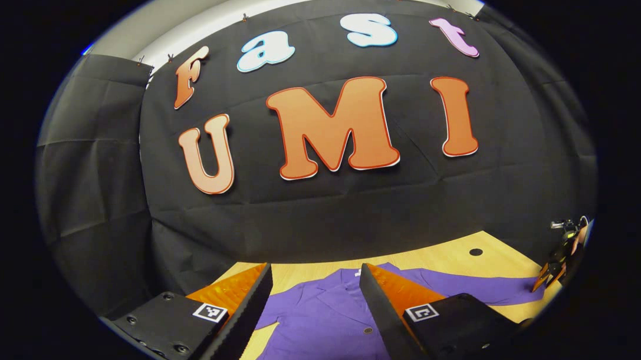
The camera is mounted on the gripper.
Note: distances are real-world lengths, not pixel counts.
(1) What's the spatial distance between the spot at pixel (431, 206) and the spot at pixel (295, 279)?
Solution: 0.572 m
(2) Is the spot at pixel (319, 236) less than 0.31 m away from where the picture was taken? (Y/N)
Solution: N
(3) Give me the range from the camera to the spot at pixel (188, 300).
Solution: 0.060 m
(4) Estimate how far from the lens the spot at pixel (295, 279) is.
Solution: 0.596 m
(5) Camera-to-spot at pixel (468, 217) range?
Solution: 0.544 m
